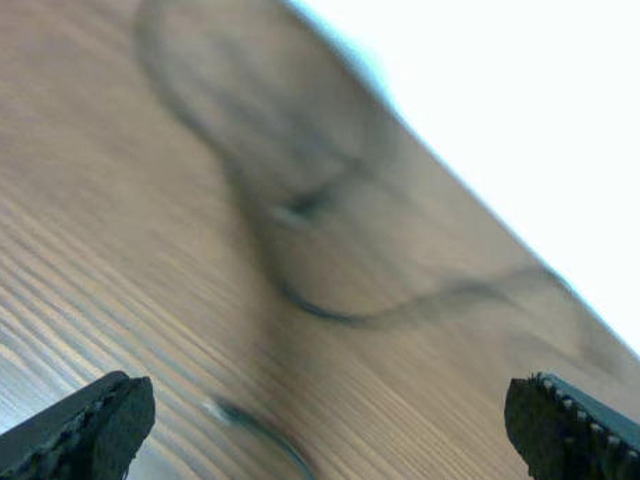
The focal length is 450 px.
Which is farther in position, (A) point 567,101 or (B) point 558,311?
(B) point 558,311

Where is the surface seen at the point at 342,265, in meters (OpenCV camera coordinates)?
(0.018, 0.021, 0.362)

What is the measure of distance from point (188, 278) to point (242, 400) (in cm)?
9.4

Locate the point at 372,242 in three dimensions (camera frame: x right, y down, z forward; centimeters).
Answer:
(4.4, 0.2, 37.5)

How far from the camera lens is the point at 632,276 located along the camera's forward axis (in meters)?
0.394

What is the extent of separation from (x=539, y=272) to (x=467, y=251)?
0.282 ft

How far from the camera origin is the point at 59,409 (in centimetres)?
7.6

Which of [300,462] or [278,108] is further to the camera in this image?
[278,108]

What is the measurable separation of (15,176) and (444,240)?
32.9 centimetres

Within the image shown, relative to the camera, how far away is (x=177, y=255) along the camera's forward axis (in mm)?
320

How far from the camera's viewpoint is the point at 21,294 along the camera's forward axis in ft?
0.933

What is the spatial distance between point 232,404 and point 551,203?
312mm

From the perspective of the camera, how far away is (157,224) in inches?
12.60

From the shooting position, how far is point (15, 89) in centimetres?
30.5

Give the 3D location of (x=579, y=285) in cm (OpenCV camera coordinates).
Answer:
(26.1, 4.5, 44.4)

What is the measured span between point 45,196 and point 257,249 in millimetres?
145

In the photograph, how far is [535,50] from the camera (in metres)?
0.299

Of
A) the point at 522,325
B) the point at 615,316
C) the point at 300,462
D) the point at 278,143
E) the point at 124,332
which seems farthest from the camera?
the point at 615,316

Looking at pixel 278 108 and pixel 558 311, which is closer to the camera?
pixel 278 108

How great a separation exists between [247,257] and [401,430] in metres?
0.182

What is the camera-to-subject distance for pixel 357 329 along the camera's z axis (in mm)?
356

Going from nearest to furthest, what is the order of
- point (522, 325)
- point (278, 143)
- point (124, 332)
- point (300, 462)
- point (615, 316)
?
point (124, 332) < point (300, 462) < point (278, 143) < point (522, 325) < point (615, 316)

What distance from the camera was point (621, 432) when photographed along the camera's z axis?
0.219 ft
